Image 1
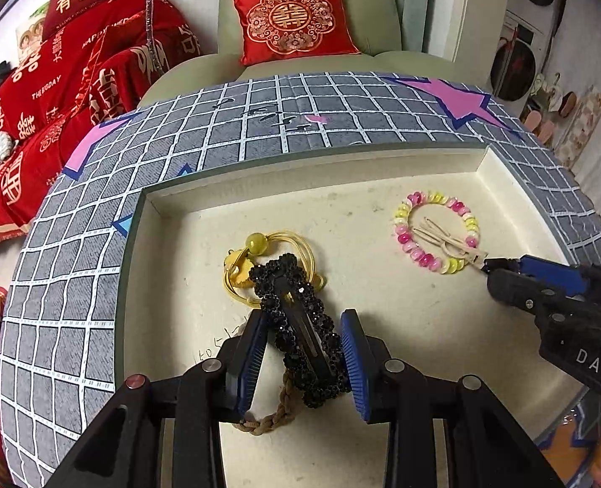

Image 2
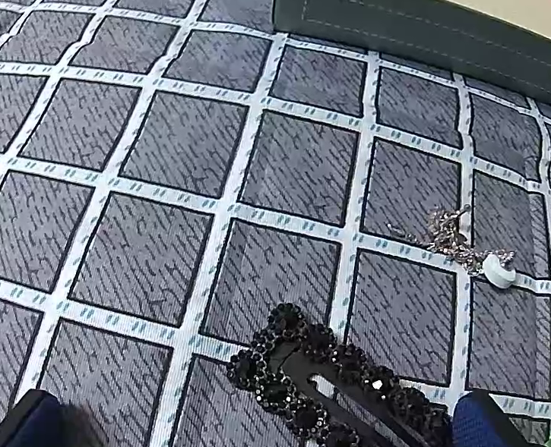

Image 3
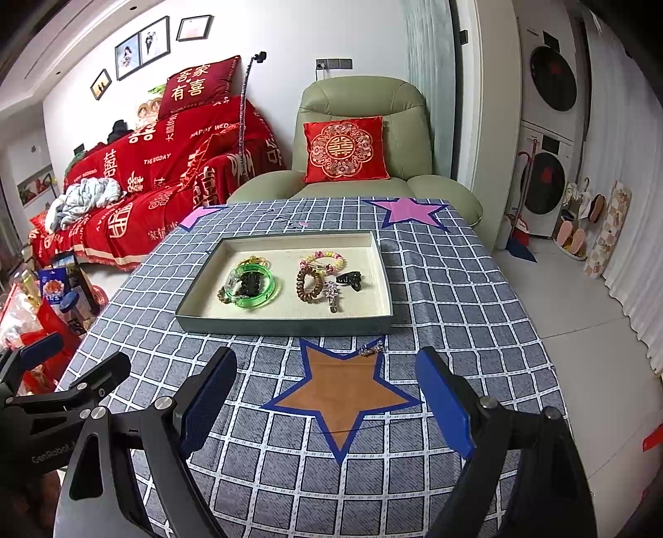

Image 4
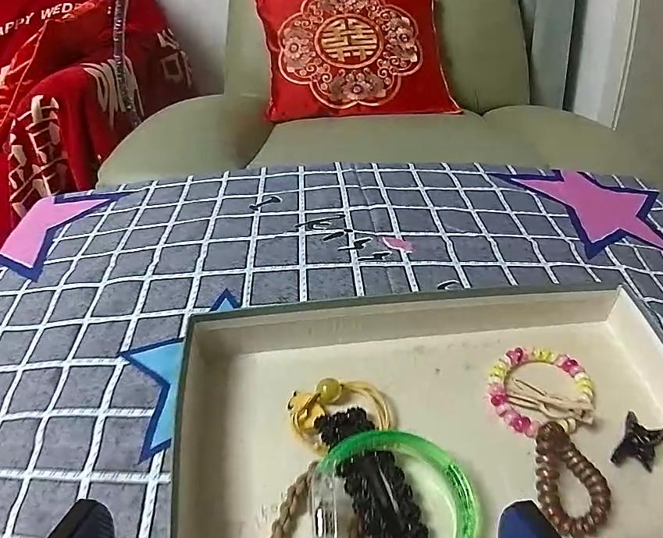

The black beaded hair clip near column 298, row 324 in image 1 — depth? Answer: About 0.118 meters
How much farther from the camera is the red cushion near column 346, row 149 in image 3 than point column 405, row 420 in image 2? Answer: 0.979 meters
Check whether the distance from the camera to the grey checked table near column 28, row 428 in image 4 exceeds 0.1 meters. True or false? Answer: True
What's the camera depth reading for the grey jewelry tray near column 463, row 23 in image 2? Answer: About 0.167 meters
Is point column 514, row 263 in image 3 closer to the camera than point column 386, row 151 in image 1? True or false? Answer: False
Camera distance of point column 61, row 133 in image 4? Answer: About 0.790 meters
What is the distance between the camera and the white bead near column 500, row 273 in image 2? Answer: About 0.139 meters
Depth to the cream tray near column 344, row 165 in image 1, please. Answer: About 0.176 meters
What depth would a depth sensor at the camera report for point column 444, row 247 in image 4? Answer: About 0.382 meters
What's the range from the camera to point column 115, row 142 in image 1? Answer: About 0.270 meters
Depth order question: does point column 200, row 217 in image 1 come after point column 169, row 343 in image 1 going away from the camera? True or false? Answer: True
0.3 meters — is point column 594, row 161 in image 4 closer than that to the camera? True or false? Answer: False
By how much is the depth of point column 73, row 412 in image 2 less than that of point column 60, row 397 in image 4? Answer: 0.149 meters
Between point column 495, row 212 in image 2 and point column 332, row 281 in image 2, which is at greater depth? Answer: Point column 495, row 212 in image 2
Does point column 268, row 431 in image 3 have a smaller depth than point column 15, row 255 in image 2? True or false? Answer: False
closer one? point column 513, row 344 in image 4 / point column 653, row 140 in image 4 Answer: Point column 513, row 344 in image 4
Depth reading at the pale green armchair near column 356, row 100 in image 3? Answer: About 1.138 meters
